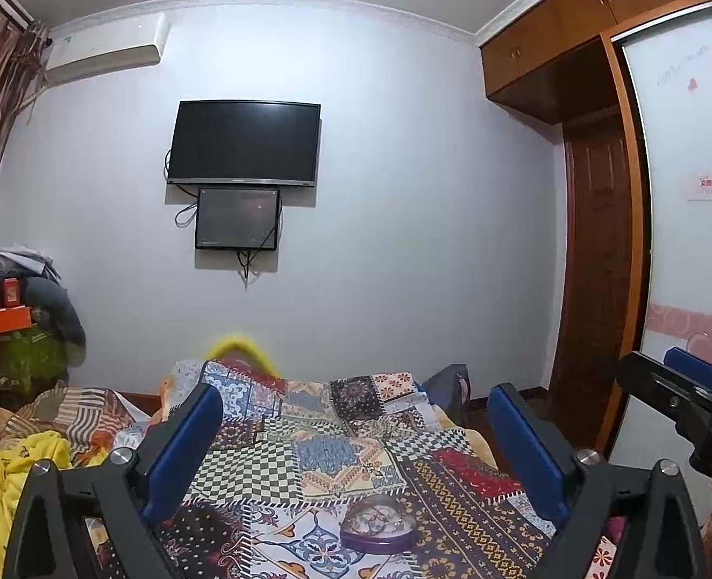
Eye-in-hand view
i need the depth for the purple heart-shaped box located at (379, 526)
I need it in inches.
13.9 inches
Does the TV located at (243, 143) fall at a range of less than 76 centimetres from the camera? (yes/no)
no
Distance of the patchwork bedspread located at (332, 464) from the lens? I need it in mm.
512 millimetres
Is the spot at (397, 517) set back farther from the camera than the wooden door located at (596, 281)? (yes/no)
no
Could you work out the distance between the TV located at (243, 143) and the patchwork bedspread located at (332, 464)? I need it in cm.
141.7 centimetres
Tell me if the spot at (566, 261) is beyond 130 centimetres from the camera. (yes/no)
yes
